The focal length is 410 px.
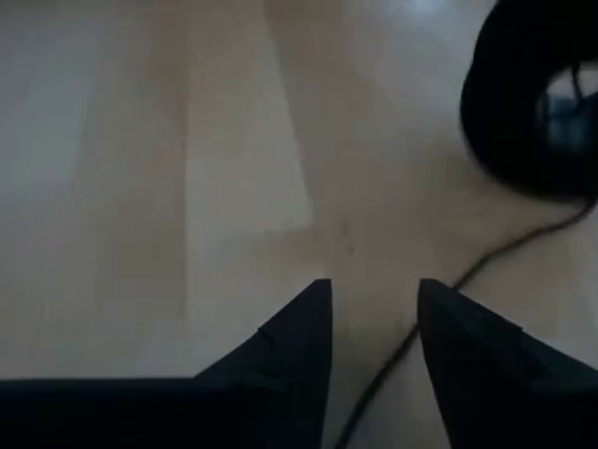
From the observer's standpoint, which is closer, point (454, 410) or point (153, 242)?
point (454, 410)

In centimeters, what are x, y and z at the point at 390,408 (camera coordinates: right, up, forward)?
(2.4, -4.8, 10.2)

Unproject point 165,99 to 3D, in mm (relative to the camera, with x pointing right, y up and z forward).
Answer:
(-60, 56, 188)

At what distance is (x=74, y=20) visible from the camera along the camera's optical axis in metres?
0.24

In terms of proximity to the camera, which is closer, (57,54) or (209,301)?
(209,301)

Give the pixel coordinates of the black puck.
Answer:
(583,92)

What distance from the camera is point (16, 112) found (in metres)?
0.19

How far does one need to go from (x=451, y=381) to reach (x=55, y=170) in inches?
6.35

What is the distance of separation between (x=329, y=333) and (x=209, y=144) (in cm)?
10.4

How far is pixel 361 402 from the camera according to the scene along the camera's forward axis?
104 mm

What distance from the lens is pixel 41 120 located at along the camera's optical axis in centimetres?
18.6

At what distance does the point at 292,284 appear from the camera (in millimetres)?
126

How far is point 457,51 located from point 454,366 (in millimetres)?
170

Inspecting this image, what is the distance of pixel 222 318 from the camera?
0.399 feet

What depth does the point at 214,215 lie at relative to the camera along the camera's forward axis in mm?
145

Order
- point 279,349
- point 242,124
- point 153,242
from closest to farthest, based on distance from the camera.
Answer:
point 279,349, point 153,242, point 242,124

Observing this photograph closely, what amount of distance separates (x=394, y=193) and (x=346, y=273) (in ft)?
0.12

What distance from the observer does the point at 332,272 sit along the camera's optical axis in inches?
5.02
